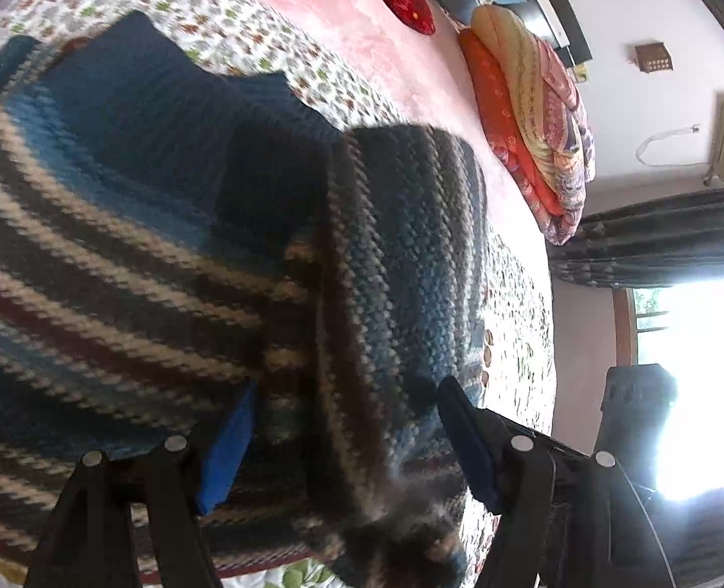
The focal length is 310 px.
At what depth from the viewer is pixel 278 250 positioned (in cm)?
14.8

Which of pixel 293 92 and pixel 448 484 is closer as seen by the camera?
pixel 448 484

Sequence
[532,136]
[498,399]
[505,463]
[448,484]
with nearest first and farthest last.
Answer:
[505,463] < [448,484] < [498,399] < [532,136]

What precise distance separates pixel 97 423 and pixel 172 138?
126 mm

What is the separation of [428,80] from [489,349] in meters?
0.432

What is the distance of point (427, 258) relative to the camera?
0.402 feet

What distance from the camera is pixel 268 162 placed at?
6.02 inches

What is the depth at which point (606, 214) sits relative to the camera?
207.9 cm

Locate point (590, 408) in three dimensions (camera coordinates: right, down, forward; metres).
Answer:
(1.881, 0.901, 1.922)

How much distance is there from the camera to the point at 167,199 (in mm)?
110

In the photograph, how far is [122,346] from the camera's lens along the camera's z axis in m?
0.089

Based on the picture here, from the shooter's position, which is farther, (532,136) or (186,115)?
(532,136)

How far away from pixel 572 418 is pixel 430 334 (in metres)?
2.745

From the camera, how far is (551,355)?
74.0 centimetres

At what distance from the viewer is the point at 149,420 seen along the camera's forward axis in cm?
9.0

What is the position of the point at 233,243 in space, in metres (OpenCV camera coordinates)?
(-0.058, -0.023, 0.132)

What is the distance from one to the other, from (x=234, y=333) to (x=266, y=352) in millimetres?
17

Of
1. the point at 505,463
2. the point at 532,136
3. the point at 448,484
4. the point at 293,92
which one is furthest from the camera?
the point at 532,136

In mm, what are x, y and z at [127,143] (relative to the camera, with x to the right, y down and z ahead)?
(-103, -68, 97)

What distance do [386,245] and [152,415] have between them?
112 mm

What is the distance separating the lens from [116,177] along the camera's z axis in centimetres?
9.4

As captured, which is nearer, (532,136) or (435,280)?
(435,280)

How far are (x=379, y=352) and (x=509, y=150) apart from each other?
697 mm
